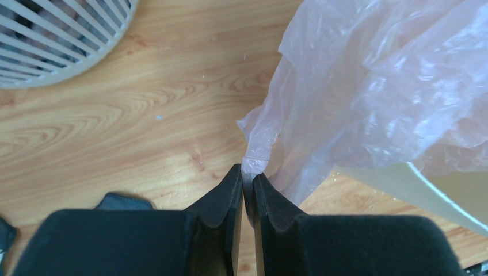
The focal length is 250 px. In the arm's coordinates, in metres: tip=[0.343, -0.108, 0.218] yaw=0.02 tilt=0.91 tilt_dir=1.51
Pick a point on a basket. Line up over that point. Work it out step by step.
Basket: at (60, 34)
Going straight down, the gripper lands at: (233, 157)
Offset right in the picture ≈ -0.155 m
Offset up in the picture ≈ 0.107 m
Picture right, in the arm's axes = (cos(yaw), sin(yaw)) = (cos(0.02), sin(0.02)) = (1.000, 0.020)
Picture up, in the arm's axes = (-sin(yaw), cos(yaw)) = (-0.020, 1.000)
Move = offset right × picture right + offset up × picture up = -0.155 × (1.000, 0.020) + 0.107 × (-0.020, 1.000) = (-0.157, 0.104) m
New position = tip + move = (0.343, -0.108) + (-0.157, 0.104) = (0.186, -0.004) m
Distance to move = √((-0.157)² + 0.104²) = 0.188 m
Lined up before the move (within 0.02 m)? 0.188 ≥ 0.02, so no
